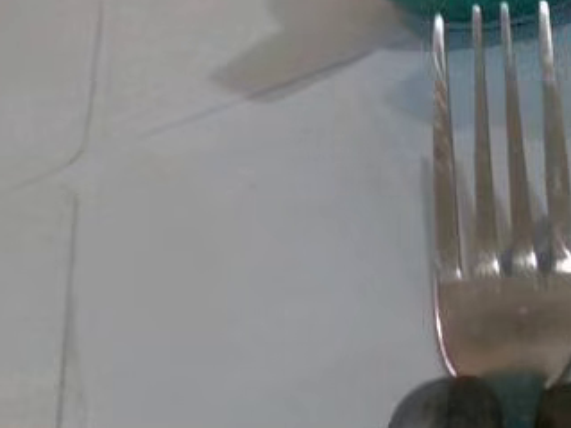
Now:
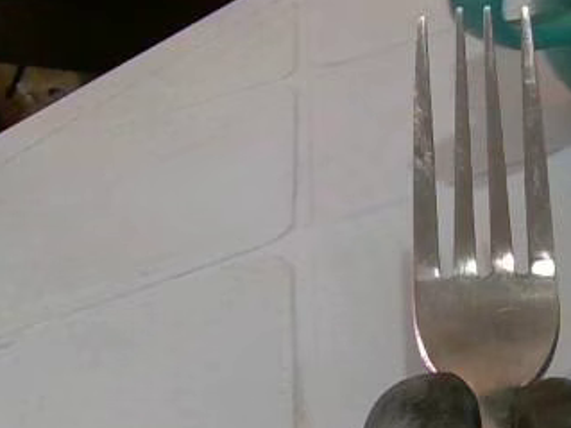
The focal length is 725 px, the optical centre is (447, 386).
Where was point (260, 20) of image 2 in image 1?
out of view
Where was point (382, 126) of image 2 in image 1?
[189, 37]
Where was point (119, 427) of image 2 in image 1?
out of view
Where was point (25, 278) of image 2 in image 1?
out of view
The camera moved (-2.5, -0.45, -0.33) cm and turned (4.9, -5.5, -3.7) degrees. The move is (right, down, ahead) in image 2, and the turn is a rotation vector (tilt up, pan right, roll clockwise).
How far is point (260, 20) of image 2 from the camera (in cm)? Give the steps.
Match in image 1: out of view, so can't triangulate
Depth ≈ 29.5 cm
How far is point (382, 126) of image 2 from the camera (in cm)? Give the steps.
Match in image 1: (189, 37)
Lens distortion: small
Without the rotation = (189, 37) rotated by (-4.9, 5.5, 3.7) degrees = (292, 106)
Shift in x = 292 − 382 = -90 px
Pixels from centre = 292 − 447 = -155 px
Depth = (focal length × move right − pixels from centre × move ahead) ÷ shift = (725 × (-2.5) − (-155) × (-0.33)) ÷ (-90) = (-1812.5 − 51.15) ÷ (-90) = -1863.65 ÷ (-90) = 20.7 cm
